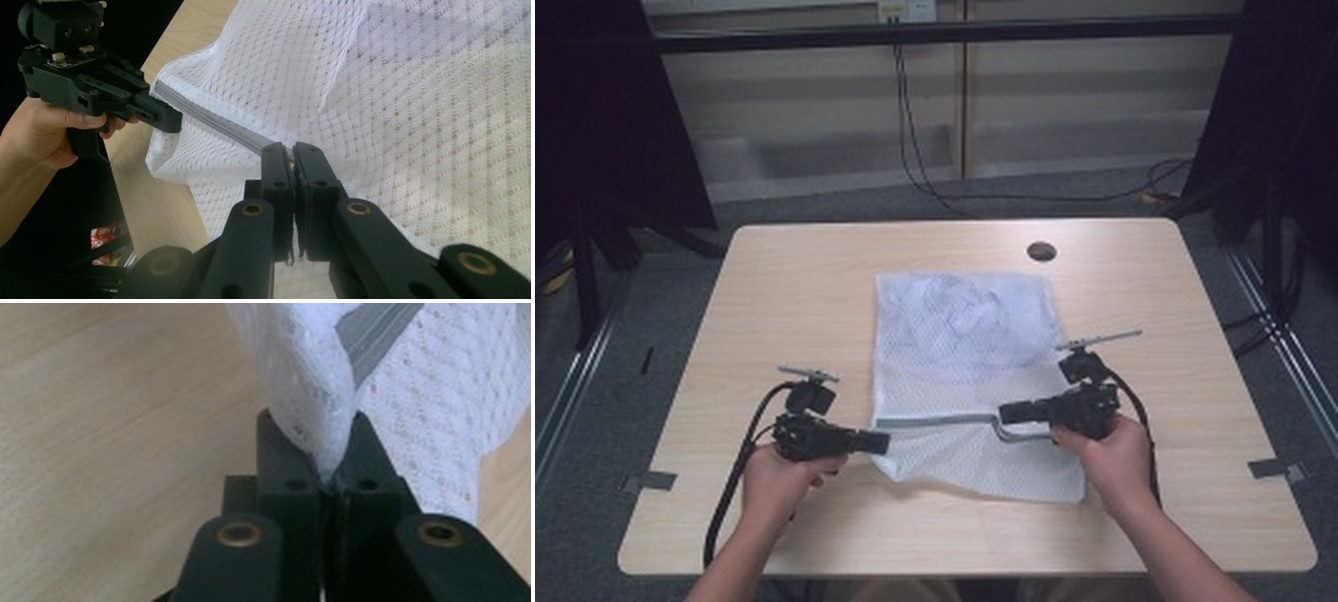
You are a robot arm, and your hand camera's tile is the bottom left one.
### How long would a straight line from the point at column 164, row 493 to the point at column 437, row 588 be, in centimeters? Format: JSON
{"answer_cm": 8.3}

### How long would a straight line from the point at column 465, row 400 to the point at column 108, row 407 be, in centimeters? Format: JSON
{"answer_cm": 12.1}

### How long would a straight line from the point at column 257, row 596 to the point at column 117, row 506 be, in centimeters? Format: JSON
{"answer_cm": 7.2}

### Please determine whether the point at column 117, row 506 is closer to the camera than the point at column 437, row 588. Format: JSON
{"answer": false}

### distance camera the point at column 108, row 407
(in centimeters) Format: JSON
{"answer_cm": 13.0}

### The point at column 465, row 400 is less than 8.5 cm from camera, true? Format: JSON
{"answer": false}

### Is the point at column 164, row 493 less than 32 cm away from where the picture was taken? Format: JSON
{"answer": true}

